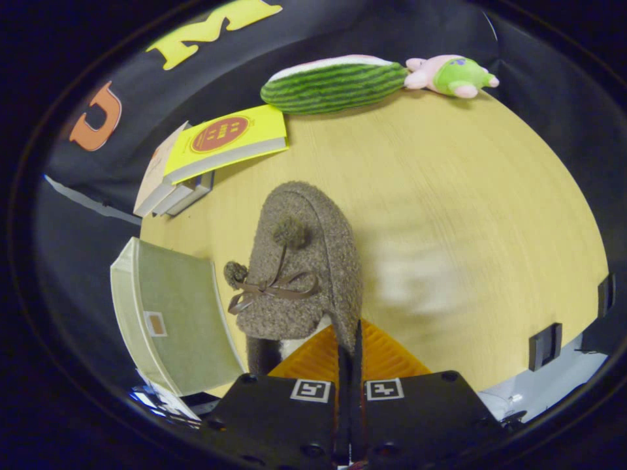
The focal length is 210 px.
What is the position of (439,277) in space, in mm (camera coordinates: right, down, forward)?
(163, 63, 239)

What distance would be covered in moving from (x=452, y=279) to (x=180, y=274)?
410 millimetres

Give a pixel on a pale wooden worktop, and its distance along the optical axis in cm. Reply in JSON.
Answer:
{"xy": [446, 195], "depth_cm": 26.2}

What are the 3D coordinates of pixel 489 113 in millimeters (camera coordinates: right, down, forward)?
(342, -303, 254)

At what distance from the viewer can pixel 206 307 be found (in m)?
0.324

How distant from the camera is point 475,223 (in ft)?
0.771

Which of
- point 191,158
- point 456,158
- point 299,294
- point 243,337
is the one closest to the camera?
point 299,294

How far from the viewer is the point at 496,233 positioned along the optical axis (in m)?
0.219

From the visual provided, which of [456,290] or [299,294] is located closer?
[299,294]

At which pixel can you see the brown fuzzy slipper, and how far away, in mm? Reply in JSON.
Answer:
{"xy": [306, 273], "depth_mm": 142}

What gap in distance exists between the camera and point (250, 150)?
0.383 m

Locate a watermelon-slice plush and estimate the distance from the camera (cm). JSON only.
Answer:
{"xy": [335, 85], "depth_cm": 28.5}

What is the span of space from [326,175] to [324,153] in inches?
2.33

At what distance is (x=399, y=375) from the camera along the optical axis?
0.233ft

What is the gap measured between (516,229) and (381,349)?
0.946 feet

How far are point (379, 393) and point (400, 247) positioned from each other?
241 mm

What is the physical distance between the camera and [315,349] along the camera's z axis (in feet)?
0.343

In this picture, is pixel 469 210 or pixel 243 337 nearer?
pixel 469 210

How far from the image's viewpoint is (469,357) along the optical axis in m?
0.185

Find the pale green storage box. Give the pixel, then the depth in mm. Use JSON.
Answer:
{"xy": [175, 320], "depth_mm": 247}

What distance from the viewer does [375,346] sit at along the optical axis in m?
0.101
